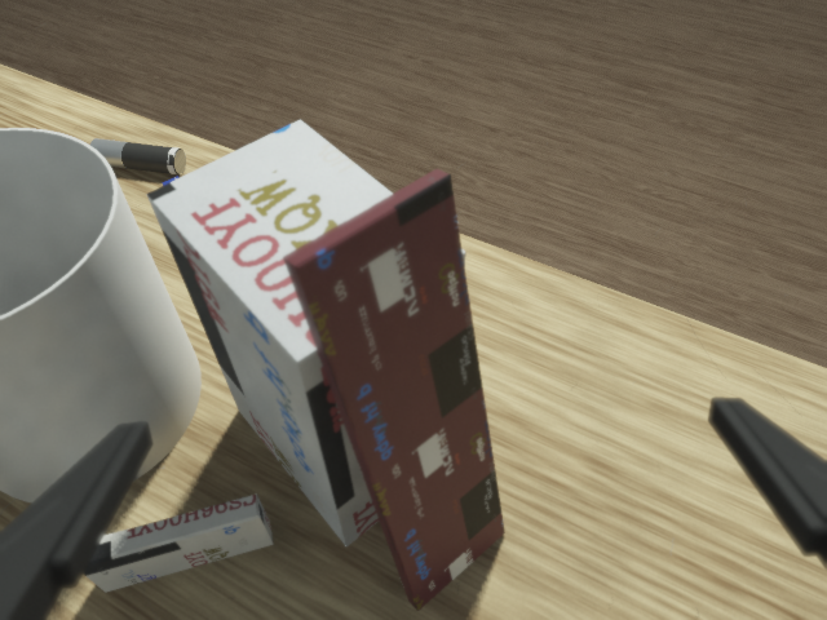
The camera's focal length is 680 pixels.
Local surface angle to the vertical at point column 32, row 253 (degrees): 0
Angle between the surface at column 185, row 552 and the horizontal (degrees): 90
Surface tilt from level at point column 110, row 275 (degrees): 90
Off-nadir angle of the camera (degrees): 39
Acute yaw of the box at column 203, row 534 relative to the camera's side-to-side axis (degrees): 16
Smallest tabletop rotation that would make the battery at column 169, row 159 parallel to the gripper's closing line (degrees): 13
